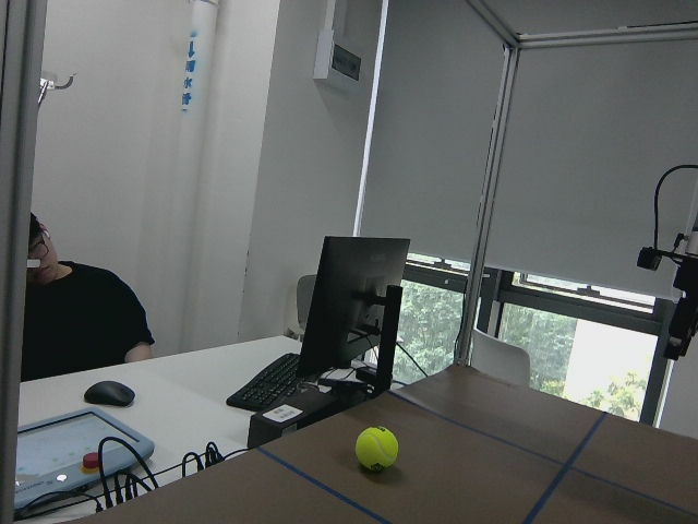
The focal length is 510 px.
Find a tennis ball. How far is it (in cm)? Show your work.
Position in the image: (376, 442)
Edges: (376, 427), (376, 471)
Size in pixels = 471 - 427 = 44 px
True size ~ 6.7 cm
Distance = focal length * true size / size in pixels = 510 * 6.7 / 44 = 77.7 cm
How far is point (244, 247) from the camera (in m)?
2.438
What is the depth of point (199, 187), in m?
2.587
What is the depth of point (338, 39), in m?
2.673
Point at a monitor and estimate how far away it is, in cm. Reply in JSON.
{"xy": [357, 294], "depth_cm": 124.7}
